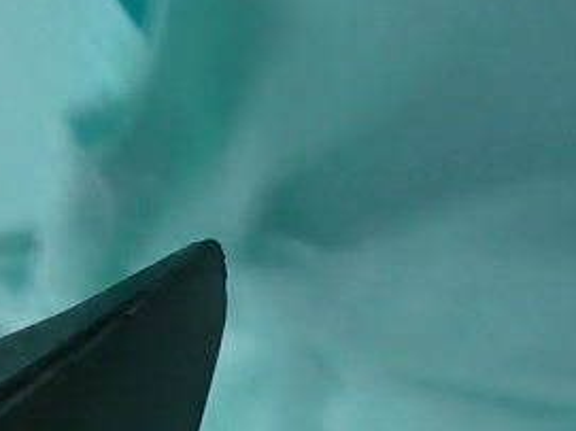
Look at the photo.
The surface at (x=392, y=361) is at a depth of 184 mm.
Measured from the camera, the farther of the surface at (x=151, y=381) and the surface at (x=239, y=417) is the surface at (x=239, y=417).
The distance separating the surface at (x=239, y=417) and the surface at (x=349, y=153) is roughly 73 mm.
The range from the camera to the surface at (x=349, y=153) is 161 mm.
